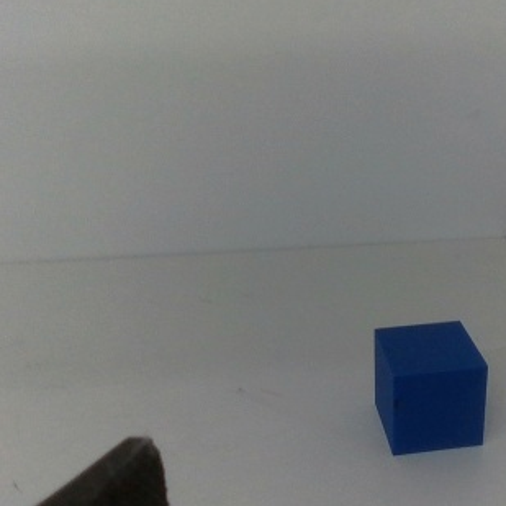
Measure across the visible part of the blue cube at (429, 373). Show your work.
Physical size ≈ 6.8 cm
Endpoints: (425, 325), (437, 449)
Size in pixels = √((437 - 425)² + (449 - 325)²) = 125 px
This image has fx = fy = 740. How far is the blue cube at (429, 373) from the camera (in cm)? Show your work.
Distance = focal length · physical size / size in pixels = 740 · 6.8 / 125 = 40.3 cm
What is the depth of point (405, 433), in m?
0.394
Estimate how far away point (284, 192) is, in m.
0.641
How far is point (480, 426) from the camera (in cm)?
40.0
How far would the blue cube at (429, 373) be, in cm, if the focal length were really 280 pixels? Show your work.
Distance = focal length · physical size / size in pixels = 280 · 6.8 / 125 = 15.2 cm
